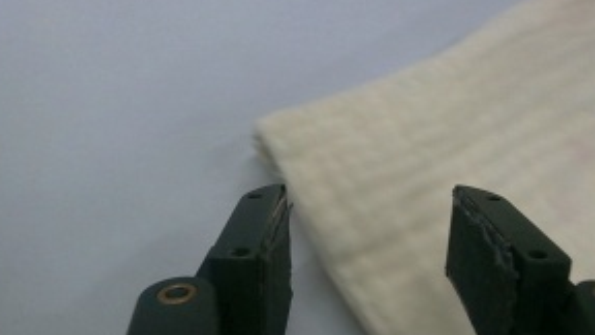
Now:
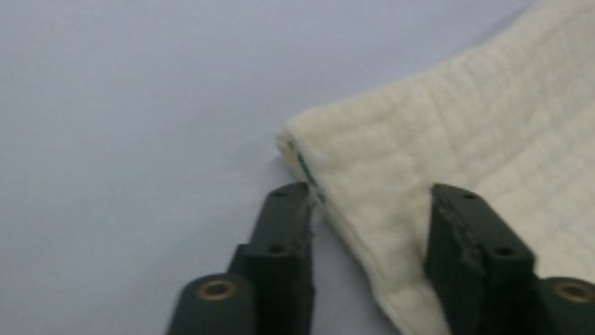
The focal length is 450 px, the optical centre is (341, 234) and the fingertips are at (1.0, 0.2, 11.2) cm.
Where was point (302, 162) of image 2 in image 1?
[269, 162]
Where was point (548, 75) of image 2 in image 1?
[491, 85]
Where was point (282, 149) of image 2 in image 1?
[258, 150]
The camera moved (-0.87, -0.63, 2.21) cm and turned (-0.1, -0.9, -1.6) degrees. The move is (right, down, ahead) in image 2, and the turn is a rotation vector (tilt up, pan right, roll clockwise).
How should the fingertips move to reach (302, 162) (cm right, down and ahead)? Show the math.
Match in image 1: (269, 162)
Lens distortion: small
Without the rotation = (269, 162) rotated by (0.1, 0.9, 1.6) degrees = (278, 159)
Disparity in x = 278 - 302 = -24 px
Pixels from centre = 278 - 341 = -63 px
Depth = (focal length · move right - pixels from centre · move ahead) / disparity = (450 · (-0.87) - (-63) · 2.21) / (-24) = (-391.5 - (-139.23)) / (-24) = -252.27 / (-24) = 10.5 cm
Right of the camera = (x - centre x) · depth / focal length = (302 - 341) · 10.5 / 450 = -0.9 cm
Down from the camera = (y - centre y) · depth / focal length = (162 - 234) · 10.5 / 450 = -1.7 cm
From the fingertips = (right, down, depth) - fingertips = (-0.9, -1.7, 10.5) - (1.0, 0.2, 11.2) = (-1.9, -1.9, -0.7) cm
Would the fingertips close on that exact spot? no
